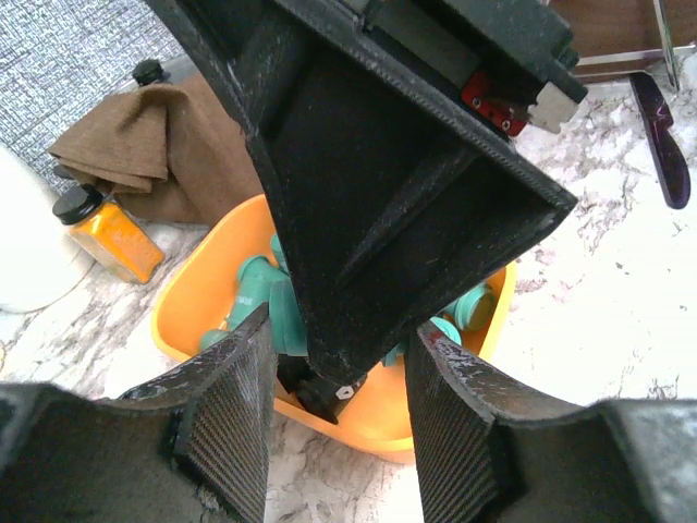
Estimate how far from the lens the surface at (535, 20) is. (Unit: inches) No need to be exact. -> approx. 3 inches
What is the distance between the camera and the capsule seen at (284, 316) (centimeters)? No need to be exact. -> approx. 13 centimeters
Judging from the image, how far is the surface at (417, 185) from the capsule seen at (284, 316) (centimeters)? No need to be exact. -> approx. 6 centimeters
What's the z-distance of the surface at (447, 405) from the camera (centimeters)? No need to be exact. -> approx. 8 centimeters
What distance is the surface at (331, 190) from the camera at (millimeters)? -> approx. 95 millimeters
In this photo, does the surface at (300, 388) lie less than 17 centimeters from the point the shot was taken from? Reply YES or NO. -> NO
